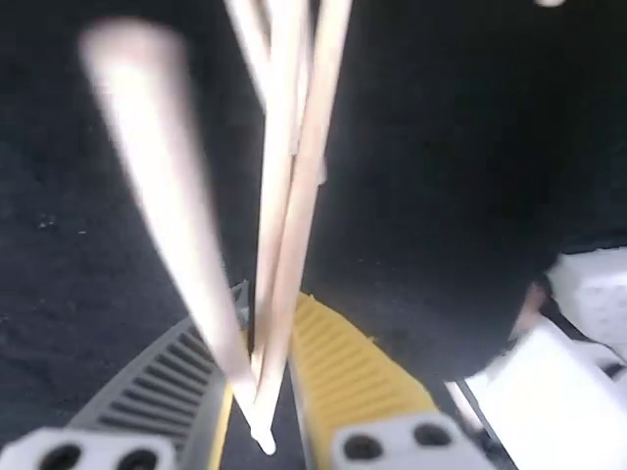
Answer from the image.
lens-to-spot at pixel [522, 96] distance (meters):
0.137
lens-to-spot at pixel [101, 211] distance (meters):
0.134
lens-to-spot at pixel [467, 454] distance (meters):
0.073
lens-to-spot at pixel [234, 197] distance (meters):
0.138
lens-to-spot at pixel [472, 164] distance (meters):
0.145
